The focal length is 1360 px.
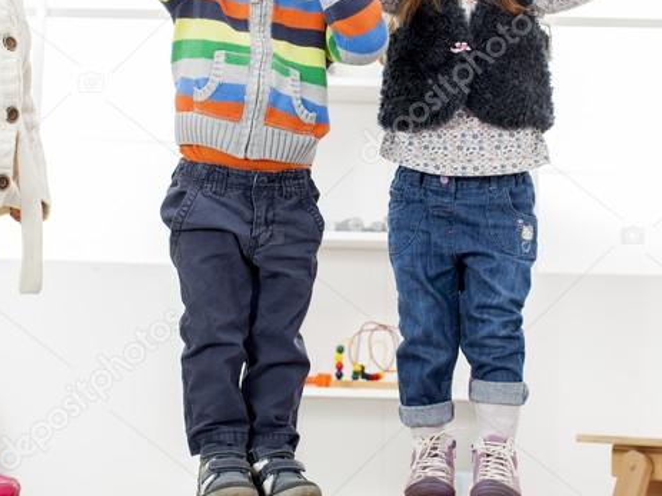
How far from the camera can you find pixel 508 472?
2.07 meters

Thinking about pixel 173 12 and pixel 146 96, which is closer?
pixel 173 12

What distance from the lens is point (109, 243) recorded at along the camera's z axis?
11.2ft

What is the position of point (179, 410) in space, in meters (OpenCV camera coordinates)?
(-0.36, 0.39, 3.31)

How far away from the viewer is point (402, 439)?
325 centimetres

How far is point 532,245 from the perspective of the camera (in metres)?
2.21

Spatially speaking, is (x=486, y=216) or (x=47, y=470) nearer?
(x=486, y=216)

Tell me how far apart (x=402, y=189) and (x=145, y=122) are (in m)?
1.33

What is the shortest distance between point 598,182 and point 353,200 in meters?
0.62

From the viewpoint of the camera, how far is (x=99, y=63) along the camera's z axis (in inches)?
134

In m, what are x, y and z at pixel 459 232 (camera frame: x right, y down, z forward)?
(0.20, -0.03, 2.16)

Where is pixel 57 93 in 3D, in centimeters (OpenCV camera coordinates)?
(-68, -39, 340)

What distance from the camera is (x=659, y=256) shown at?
3341mm

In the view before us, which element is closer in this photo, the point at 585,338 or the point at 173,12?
the point at 173,12

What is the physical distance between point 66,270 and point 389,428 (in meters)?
0.87

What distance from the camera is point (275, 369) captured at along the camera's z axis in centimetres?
207

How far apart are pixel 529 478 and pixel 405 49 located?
1.39 m

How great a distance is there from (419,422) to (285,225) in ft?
1.27

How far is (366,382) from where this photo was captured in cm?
305

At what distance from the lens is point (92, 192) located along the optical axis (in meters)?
3.41

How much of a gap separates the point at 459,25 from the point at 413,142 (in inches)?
8.2
